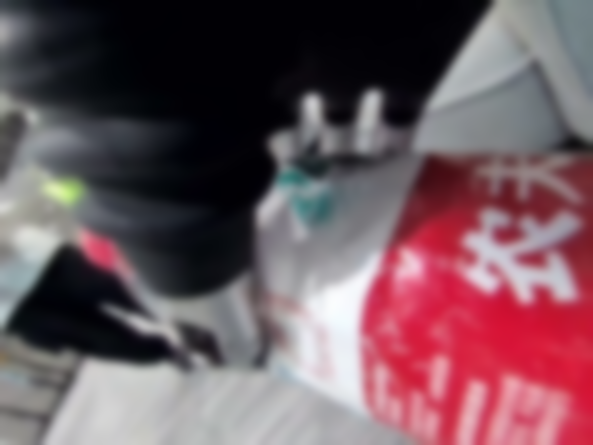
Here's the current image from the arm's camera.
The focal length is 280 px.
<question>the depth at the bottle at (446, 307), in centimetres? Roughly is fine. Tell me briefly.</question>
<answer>6 cm, roughly.</answer>
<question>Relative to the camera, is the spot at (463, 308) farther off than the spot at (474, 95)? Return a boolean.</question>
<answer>False</answer>
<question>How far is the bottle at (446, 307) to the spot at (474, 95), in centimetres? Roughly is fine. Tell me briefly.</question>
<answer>Around 32 cm, point to point.</answer>
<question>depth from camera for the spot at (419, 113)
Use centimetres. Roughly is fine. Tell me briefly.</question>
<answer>11 cm, roughly.</answer>
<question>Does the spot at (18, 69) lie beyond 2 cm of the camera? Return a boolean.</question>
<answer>True</answer>
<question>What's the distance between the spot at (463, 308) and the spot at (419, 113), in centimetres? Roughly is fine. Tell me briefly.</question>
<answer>Straight line: 9 cm.</answer>
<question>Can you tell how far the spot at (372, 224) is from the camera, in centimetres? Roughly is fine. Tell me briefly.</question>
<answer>Roughly 7 cm from the viewpoint.</answer>
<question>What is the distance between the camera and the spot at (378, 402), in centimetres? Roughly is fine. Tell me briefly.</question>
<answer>Depth: 7 cm.</answer>
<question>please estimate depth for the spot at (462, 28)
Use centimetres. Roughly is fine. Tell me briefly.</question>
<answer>Somewhere near 6 cm.</answer>
